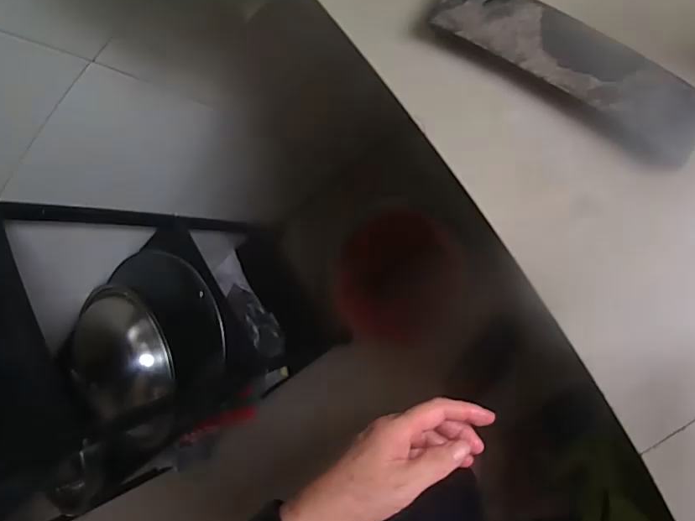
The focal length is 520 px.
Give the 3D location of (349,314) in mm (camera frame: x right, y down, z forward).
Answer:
(3, 120, 1157)

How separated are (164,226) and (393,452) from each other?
76.1 cm

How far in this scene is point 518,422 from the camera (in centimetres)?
101.9

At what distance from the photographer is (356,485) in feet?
0.95

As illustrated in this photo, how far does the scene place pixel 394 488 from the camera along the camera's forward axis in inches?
11.41

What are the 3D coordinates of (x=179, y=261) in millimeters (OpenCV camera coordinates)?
(-307, -4, 907)

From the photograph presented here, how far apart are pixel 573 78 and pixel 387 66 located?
13.9 cm

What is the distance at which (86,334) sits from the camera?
3.029 ft

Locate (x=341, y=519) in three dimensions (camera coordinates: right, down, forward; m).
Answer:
(-0.007, 0.155, 0.284)

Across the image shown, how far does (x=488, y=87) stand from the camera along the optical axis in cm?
35.1

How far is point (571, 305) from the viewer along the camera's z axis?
1.087ft

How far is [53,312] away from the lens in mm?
1057

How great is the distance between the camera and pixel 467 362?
1098 mm

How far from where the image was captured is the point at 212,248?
4.033 feet
